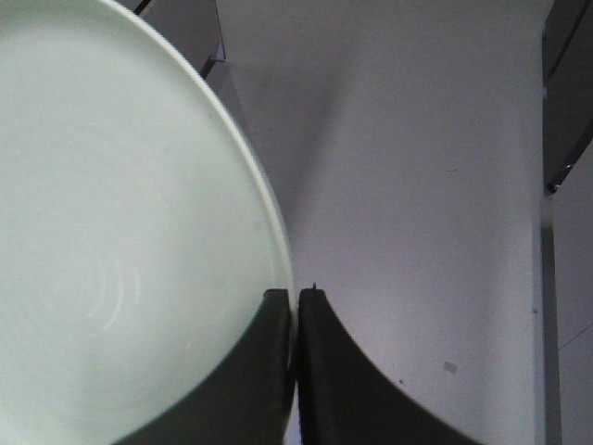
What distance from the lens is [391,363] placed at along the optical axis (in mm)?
1151

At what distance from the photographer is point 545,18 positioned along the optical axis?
79.08 inches

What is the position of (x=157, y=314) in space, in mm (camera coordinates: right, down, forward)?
(-47, 37, 155)

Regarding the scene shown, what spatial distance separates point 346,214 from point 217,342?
1.29 meters

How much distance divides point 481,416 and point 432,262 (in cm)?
41.1

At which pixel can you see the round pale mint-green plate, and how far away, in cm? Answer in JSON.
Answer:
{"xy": [120, 233], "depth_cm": 15.5}

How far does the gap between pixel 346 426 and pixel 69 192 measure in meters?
0.13

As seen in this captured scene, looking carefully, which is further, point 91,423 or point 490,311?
point 490,311

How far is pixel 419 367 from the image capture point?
1.14 metres

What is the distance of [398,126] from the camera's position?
1.65 meters

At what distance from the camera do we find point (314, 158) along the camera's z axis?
61.88 inches

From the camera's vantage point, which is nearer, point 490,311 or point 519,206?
point 490,311

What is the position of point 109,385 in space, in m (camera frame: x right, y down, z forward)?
(-0.064, 0.062, 0.160)

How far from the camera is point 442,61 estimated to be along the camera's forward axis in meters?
1.86

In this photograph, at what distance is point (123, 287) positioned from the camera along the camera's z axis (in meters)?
0.16

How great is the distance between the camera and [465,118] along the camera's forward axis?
166.1 cm

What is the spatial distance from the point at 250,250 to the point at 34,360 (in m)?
0.09

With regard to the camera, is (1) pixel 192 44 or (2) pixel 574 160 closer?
(2) pixel 574 160
